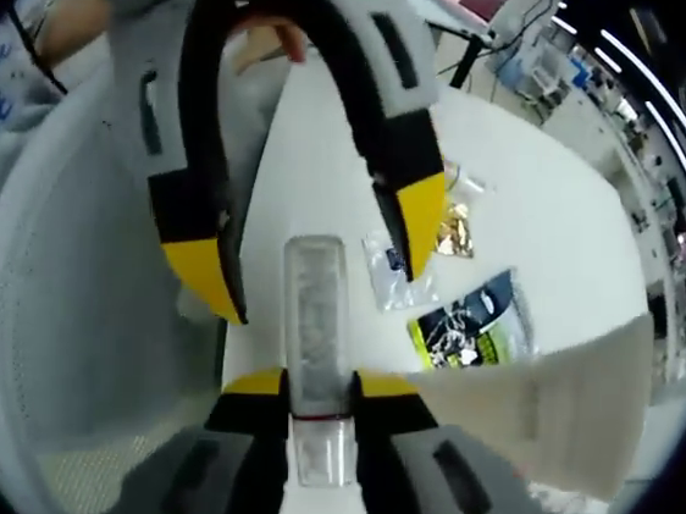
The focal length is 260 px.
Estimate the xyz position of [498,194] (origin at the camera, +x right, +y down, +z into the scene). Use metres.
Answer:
(0.212, -0.083, 0.296)

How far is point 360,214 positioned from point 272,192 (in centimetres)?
8.7

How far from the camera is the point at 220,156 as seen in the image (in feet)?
0.243

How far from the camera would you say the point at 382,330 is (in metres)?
0.205

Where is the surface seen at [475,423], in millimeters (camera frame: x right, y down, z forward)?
(59, 71, 83)

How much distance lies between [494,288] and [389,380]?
201 mm

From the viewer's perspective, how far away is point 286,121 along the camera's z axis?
0.278 meters

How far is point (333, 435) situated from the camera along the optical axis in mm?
92

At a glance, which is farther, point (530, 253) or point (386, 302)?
point (530, 253)

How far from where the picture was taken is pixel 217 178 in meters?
0.072

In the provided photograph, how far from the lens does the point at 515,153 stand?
0.352 meters

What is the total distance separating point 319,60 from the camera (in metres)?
0.356

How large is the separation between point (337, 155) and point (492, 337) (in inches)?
9.87

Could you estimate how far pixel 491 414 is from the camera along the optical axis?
0.077 metres

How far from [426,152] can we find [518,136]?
49.3cm

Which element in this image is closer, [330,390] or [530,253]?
[330,390]

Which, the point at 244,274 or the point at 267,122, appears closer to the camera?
the point at 244,274
